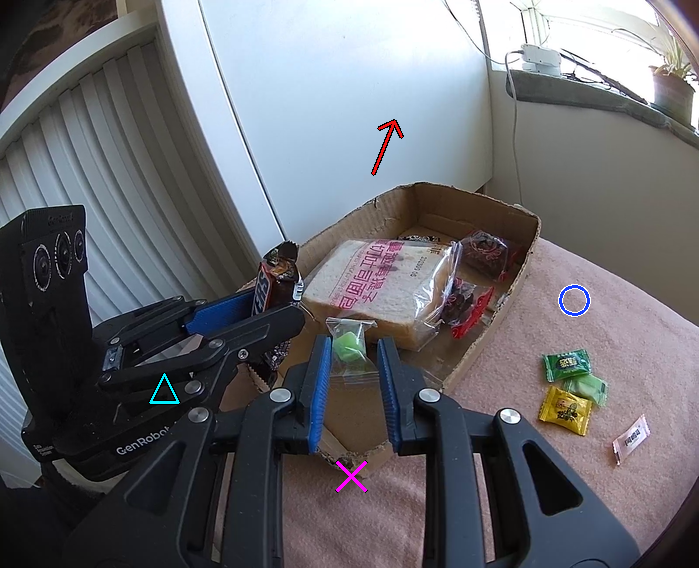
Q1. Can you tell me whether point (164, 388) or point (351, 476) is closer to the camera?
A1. Point (164, 388), I think.

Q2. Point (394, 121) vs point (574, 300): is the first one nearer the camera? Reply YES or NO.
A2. NO

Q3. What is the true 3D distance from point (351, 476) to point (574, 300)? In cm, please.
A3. About 25 cm, straight-line.

